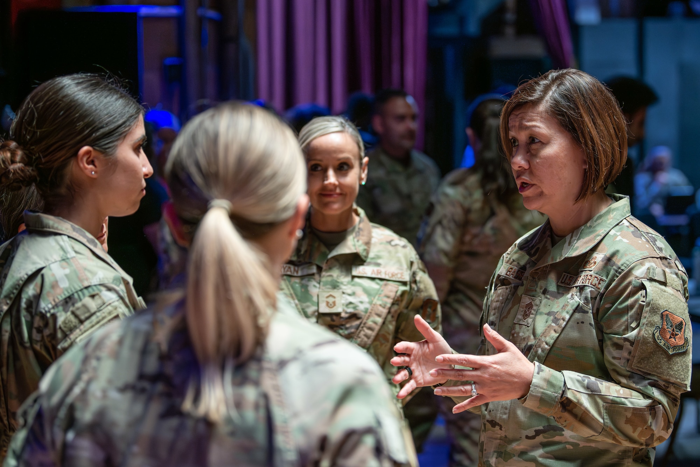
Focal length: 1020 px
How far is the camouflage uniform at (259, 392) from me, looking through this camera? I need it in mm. 1355 millimetres
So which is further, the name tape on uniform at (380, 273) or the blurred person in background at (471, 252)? The blurred person in background
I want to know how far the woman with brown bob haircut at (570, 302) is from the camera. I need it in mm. 1859 millimetres
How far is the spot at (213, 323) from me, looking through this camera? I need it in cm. 134.5 centimetres
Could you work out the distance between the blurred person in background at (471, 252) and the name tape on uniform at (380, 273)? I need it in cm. 85.7 centimetres
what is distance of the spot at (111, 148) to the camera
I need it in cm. 189.9 centimetres
